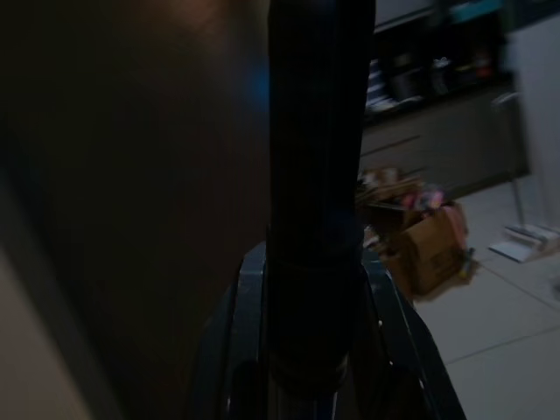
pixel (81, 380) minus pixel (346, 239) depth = 49.4 cm.
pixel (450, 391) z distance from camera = 6.4 cm.
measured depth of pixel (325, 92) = 6.2 cm.
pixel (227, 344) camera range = 6.8 cm.
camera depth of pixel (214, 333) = 7.1 cm.
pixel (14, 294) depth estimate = 52.0 cm.
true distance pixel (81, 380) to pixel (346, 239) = 66.0 cm.
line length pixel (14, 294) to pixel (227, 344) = 60.4 cm.
